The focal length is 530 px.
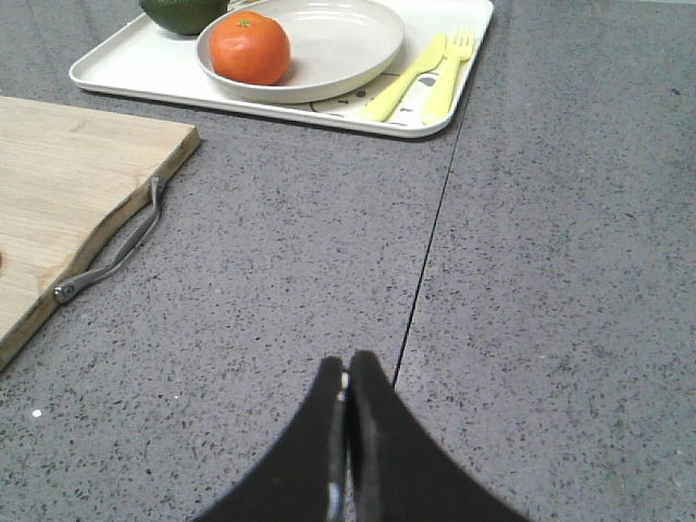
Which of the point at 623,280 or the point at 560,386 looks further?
the point at 623,280

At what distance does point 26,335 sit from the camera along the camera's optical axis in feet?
1.03

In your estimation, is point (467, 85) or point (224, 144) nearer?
point (224, 144)

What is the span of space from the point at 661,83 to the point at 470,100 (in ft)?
0.55

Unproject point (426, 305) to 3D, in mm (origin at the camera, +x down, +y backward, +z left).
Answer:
(34, -317, -49)

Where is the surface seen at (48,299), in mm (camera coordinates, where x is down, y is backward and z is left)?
(31, -325, 178)

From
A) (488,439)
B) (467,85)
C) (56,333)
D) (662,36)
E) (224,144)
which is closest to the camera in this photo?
(488,439)

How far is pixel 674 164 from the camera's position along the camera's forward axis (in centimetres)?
39.2

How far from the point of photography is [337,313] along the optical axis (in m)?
0.32

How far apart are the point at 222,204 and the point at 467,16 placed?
35.6 centimetres

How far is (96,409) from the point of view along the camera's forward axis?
0.28m

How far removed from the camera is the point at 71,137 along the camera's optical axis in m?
0.44

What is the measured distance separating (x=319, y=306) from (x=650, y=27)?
1.539ft

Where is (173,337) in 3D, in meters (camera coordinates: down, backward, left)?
(0.052, -0.313, 0.100)

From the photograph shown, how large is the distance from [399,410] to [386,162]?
13.47 inches

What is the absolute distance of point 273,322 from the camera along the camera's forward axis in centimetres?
31.5

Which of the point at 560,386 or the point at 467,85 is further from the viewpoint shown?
the point at 467,85

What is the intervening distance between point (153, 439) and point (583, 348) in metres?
0.23

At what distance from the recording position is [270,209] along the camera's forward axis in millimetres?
386

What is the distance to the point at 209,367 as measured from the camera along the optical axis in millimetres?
297

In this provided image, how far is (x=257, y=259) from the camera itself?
0.35m

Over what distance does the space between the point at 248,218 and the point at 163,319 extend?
95 millimetres

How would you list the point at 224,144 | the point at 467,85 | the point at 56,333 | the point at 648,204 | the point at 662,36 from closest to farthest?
1. the point at 56,333
2. the point at 648,204
3. the point at 224,144
4. the point at 467,85
5. the point at 662,36
